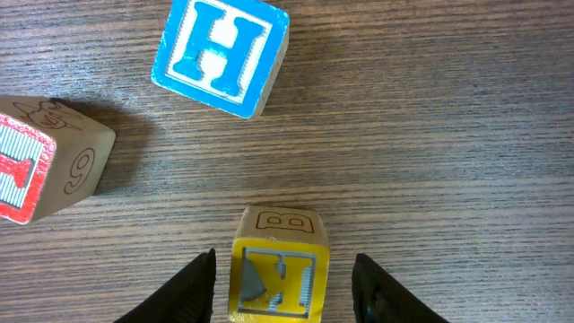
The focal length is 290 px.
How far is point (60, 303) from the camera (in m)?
0.126
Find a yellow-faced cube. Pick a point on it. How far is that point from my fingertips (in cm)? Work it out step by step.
Where the fingertips would meet: pixel (283, 267), depth ≈ 9.5 cm
Yellow-faced cube: pixel (280, 254), depth ≈ 8.8 cm
Ahead = object depth - fingertip depth = 8.8 - 9.5 = -0.7 cm
Right of the fingertips ≈ -0.1 cm
Down from the fingertips ≈ -0.6 cm
Straight-line distance = sqrt(ahead^2 + right^2 + down^2) = sqrt((-0.7)^2 + (-0.1)^2 + (-0.6)^2) = 0.9 cm
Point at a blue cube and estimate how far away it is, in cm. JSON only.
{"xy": [224, 43], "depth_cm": 8.1}
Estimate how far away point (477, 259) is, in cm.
12.3
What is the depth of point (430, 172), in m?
0.117
